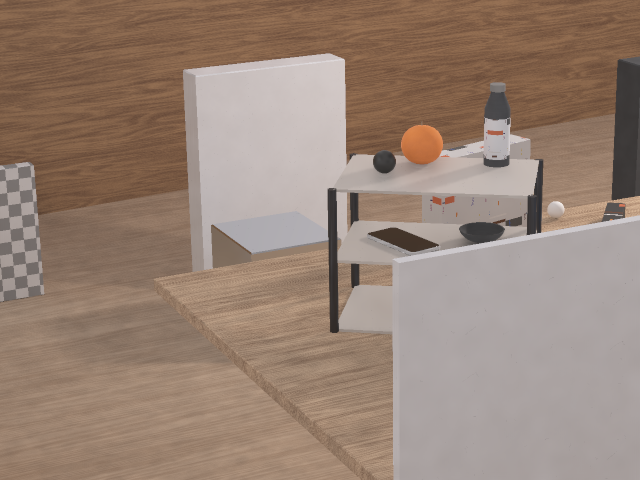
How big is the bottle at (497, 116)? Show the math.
Actual size ≈ 16.3 cm
Endpoints: (496, 166), (498, 82)
Apparent size = √((498 - 496)² + (166 - 82)²) = 84 px
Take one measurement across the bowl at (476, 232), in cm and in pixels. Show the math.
Actual size ≈ 8.4 cm
Endpoints: (460, 232), (503, 232)
Apparent size = 503 - 460 = 43 px
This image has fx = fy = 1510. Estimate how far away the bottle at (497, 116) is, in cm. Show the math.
Distance from the camera = focal length × actual size / apparent size = 1510 × 16.3 / 84 = 293.0 cm
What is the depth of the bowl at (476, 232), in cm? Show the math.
Distance from the camera = focal length × actual size / apparent size = 1510 × 8.4 / 43 = 295.0 cm
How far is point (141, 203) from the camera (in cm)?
639.4
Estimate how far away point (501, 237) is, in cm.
297.5
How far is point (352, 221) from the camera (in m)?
3.09
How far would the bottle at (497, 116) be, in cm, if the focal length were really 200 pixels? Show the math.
Distance from the camera = focal length × actual size / apparent size = 200 × 16.3 / 84 = 38.8 cm
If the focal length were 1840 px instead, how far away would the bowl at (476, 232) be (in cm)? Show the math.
Distance from the camera = focal length × actual size / apparent size = 1840 × 8.4 / 43 = 359.4 cm
